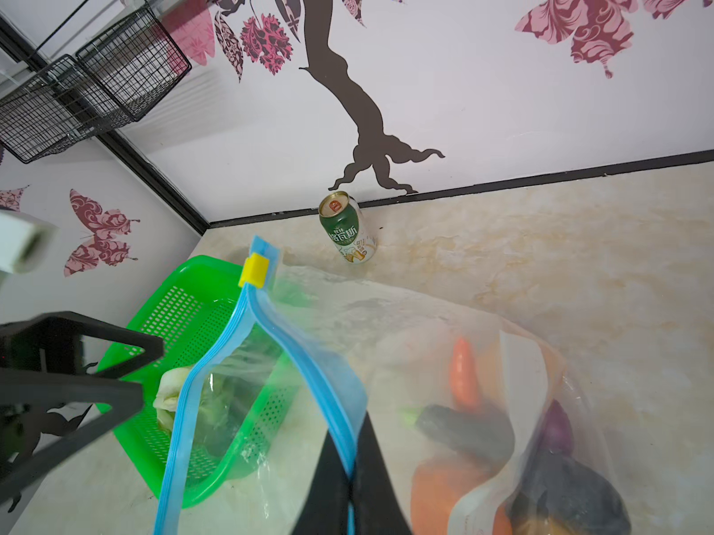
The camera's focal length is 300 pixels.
camera-to-spot at column 600, row 198 distance - 16.7 inches
deeper object, the spot at column 208, row 290 vs the spot at column 58, row 392 - The spot at column 208, row 290
dist the spot at column 58, row 392 to the spot at column 471, row 281 - 16.6 inches
